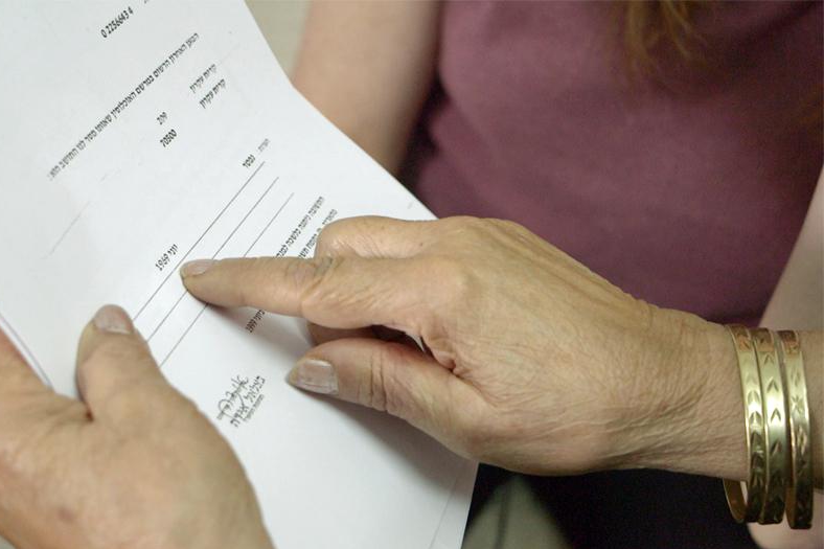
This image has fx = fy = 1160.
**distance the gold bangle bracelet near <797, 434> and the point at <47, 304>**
0.24 m

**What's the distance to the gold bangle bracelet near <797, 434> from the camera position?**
0.38 m

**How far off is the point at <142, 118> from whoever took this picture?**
0.37 m

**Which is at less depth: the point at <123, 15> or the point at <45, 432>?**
the point at <45, 432>

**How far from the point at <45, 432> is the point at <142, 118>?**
0.11 m

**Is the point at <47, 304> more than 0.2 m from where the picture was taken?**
yes

